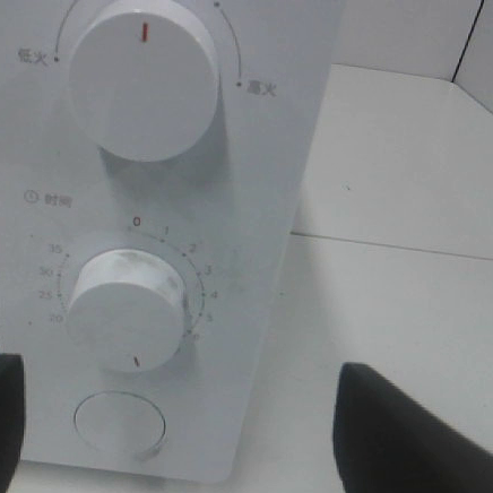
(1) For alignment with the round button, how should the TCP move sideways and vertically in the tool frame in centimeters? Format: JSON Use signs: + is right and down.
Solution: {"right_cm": -2, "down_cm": 7}
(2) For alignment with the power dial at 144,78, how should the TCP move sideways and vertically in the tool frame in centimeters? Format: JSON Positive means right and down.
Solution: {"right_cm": -1, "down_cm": -6}
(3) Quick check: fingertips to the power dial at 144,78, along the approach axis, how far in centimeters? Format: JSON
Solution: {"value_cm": 4}
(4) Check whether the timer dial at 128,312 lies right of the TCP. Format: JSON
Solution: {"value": false}
